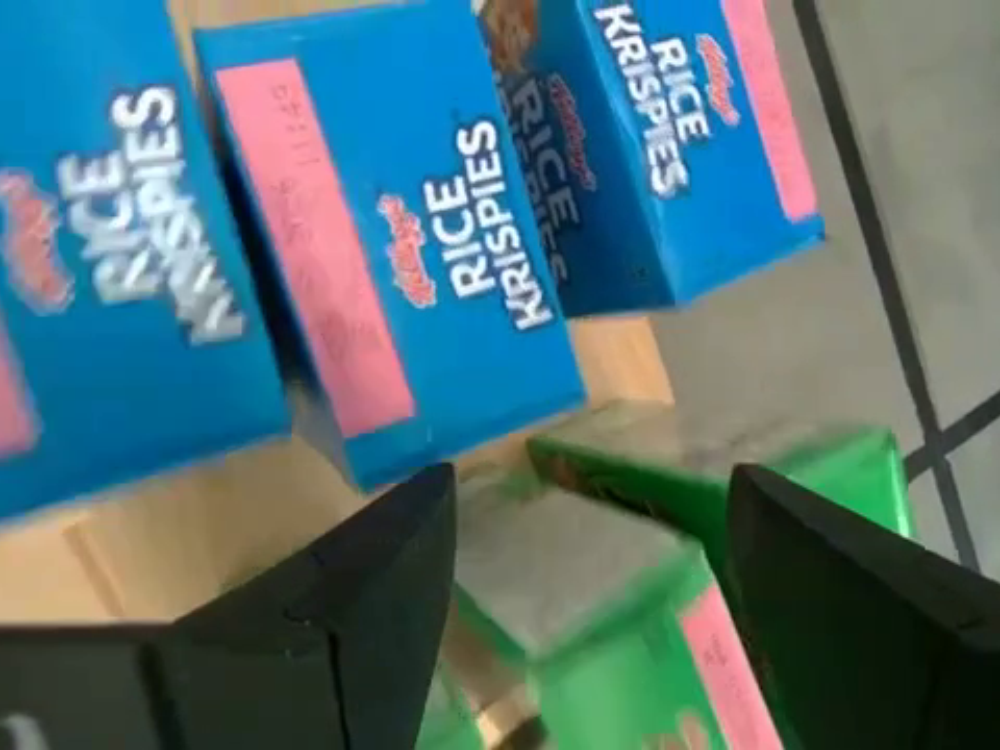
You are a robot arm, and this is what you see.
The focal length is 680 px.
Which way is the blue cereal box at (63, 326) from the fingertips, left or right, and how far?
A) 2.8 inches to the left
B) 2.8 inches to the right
A
